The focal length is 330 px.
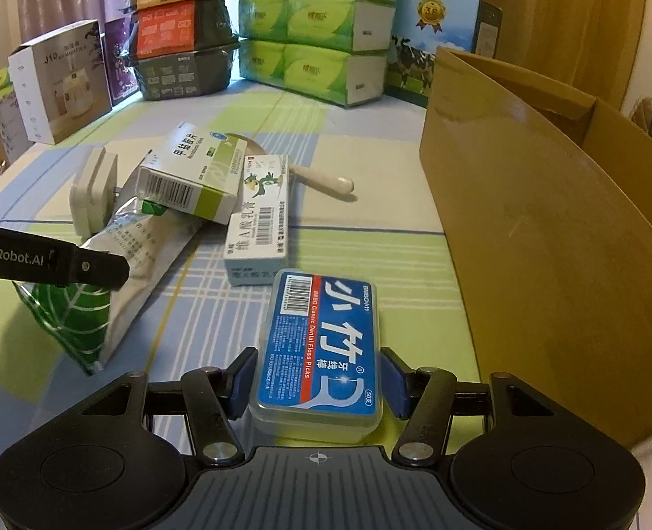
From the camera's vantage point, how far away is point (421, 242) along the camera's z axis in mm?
249

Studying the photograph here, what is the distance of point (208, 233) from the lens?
0.797 ft

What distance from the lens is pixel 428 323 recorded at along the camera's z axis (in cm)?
19.7

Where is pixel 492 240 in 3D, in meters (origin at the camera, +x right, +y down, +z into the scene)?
(0.090, -0.013, 0.165)

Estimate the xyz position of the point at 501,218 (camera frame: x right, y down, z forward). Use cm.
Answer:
(9.0, -2.4, 15.5)

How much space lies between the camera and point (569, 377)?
0.090 meters

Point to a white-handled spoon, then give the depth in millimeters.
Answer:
(323, 180), 281 millimeters

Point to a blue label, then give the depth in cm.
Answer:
(319, 336), 13.0 cm

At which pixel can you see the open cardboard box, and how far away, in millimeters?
(542, 234), 116 millimeters

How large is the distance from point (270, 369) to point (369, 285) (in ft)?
0.199

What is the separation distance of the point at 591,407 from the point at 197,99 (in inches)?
23.13

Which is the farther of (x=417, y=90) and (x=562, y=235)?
(x=417, y=90)

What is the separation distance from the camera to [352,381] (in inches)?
4.58

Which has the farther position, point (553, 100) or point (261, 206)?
point (553, 100)

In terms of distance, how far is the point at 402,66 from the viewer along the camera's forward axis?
0.456 m

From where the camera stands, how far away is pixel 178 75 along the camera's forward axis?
44.3 centimetres

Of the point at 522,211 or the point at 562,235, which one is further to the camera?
the point at 522,211

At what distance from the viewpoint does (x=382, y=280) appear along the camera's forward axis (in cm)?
22.0

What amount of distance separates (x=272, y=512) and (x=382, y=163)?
332mm

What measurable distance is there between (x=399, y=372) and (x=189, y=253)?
180 mm
